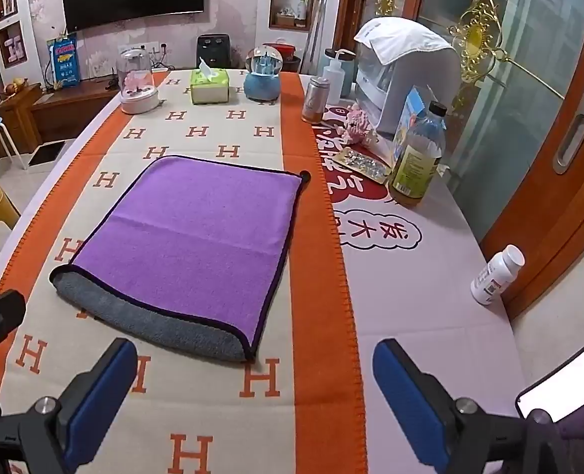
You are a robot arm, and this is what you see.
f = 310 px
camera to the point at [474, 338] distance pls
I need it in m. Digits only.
0.381
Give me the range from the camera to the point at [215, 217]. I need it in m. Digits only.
0.453
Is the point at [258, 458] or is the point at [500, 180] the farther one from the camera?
point at [500, 180]
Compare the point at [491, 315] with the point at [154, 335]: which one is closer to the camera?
point at [154, 335]
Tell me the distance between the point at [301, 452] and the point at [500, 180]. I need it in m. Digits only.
0.699
